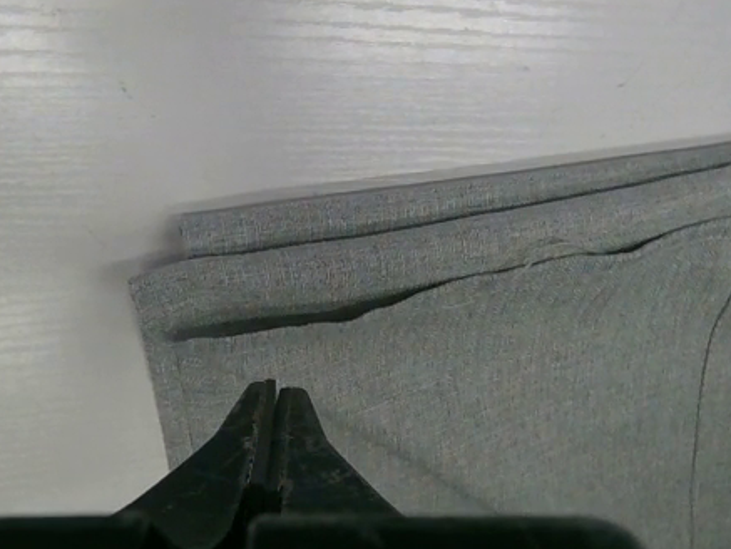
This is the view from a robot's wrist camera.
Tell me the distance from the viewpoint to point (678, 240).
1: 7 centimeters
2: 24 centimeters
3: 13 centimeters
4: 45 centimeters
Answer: 2
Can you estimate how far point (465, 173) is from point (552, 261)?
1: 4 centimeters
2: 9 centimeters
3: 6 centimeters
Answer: 1
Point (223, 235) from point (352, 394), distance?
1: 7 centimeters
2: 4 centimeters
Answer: 1
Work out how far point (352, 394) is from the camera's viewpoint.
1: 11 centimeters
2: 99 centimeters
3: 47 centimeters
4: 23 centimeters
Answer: 4
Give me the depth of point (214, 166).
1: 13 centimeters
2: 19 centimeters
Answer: 2
